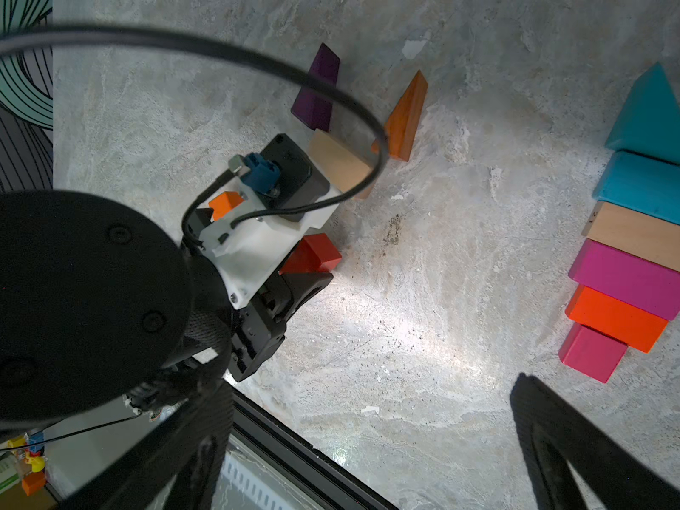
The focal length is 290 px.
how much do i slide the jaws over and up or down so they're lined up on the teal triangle 16.7 centimeters right and 7.8 centimeters up, then it's aligned.
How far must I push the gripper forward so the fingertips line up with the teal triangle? Estimated 12.4 centimeters.
